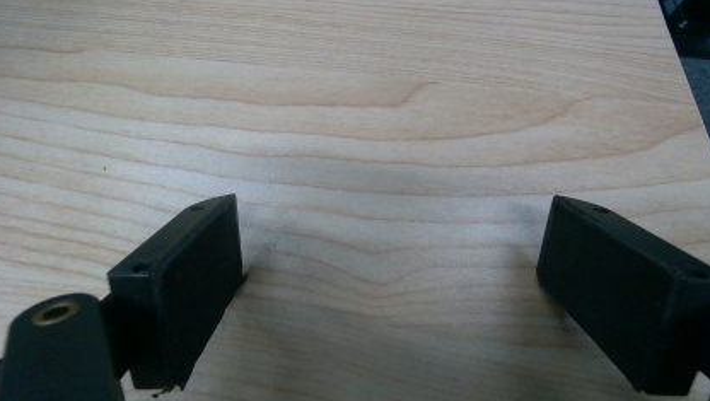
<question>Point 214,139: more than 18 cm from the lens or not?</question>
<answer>no</answer>
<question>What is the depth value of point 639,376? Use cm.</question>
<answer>6.3</answer>
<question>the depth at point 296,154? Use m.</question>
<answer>0.119</answer>
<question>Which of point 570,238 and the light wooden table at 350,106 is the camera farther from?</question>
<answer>light wooden table at 350,106</answer>
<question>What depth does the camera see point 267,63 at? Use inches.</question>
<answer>5.5</answer>
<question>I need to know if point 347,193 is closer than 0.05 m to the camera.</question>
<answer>no</answer>
